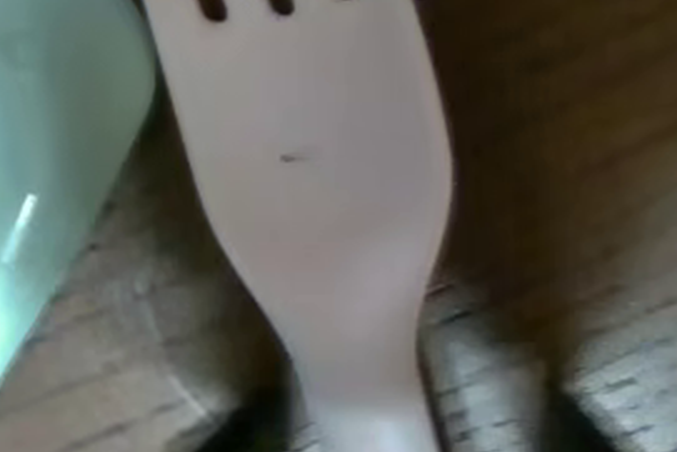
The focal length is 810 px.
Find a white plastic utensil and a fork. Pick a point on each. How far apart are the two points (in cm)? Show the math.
White plastic utensil: pixel (23, 88), depth: about 7.2 cm
Fork: pixel (301, 88), depth: about 7.4 cm
Offset in the image plane: about 2.4 cm
Depth offset = 7.4 - 7.2 = 0.2 cm
Distance = sqrt(offset in the image plane^2 + depth offset^2) = sqrt(2.4^2 + 0.2^2) = 2.4 cm
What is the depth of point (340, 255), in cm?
7.7
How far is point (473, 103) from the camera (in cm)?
8.2
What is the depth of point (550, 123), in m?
0.083
